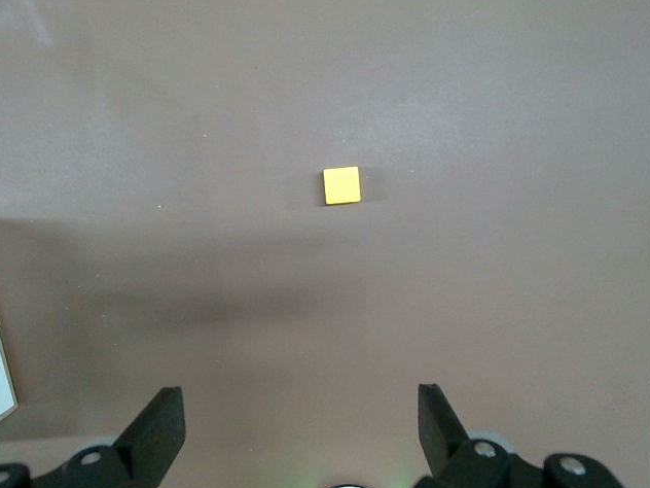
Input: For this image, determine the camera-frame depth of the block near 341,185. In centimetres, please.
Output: ~58.2cm.
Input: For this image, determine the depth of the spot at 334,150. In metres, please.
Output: ~0.611m.
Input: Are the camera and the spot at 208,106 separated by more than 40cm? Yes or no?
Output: Yes.
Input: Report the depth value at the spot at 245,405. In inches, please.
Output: ~27.4in.
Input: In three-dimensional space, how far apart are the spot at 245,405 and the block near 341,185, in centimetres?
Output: ~41.9cm.
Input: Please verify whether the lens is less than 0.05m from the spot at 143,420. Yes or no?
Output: No.
